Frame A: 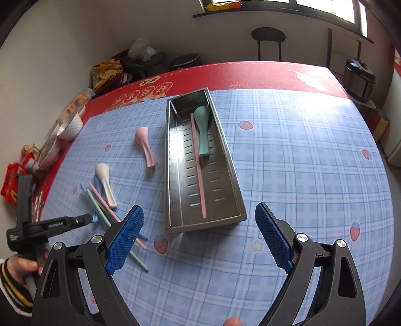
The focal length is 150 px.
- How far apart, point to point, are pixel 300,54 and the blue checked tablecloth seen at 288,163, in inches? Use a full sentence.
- A string stretched from pixel 300,54 to the blue checked tablecloth seen at 288,163 would measure 47.1 in.
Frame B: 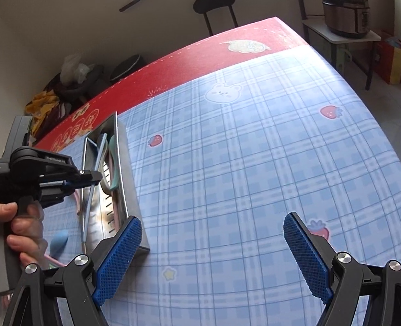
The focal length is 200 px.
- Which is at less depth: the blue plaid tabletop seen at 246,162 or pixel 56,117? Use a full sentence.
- Looking at the blue plaid tabletop seen at 246,162 and pixel 56,117, the camera sits closer to the blue plaid tabletop seen at 246,162.
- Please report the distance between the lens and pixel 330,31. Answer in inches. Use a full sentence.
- The z-distance from the camera to pixel 330,31 is 29.7 in.
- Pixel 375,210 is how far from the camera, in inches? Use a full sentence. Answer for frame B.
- The estimated depth of pixel 375,210 from the camera is 5.4 in.
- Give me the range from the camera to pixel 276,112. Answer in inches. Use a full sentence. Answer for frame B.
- Seen from the camera, pixel 276,112 lies at a depth of 9.9 in.
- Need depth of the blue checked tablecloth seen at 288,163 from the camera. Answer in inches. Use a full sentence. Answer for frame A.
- The z-distance from the camera to the blue checked tablecloth seen at 288,163 is 8.3 in.
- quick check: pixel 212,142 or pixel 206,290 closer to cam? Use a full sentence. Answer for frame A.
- Looking at pixel 212,142 and pixel 206,290, the camera sits closer to pixel 206,290.
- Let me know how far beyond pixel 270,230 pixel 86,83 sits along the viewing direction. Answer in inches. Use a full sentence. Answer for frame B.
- The depth gap between pixel 270,230 and the farther pixel 86,83 is 32.7 in.
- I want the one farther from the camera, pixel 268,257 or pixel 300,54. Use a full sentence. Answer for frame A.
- Looking at pixel 268,257 and pixel 300,54, the one further back is pixel 300,54.
